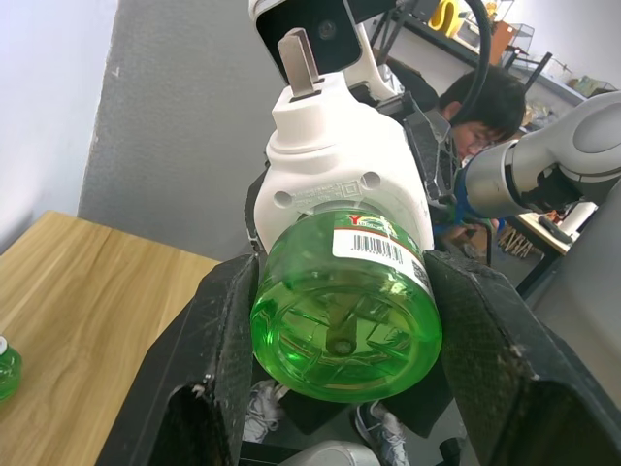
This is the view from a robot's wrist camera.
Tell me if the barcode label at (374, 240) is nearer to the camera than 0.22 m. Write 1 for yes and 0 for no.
1
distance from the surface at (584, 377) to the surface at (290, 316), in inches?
Approximately 2.2 in
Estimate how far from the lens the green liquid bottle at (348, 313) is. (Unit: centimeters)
Approximately 8.5 cm
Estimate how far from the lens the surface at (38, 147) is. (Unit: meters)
Approximately 0.501 m
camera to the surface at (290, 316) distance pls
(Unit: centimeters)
Approximately 8.7 cm
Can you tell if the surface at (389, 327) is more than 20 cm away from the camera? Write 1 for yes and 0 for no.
0
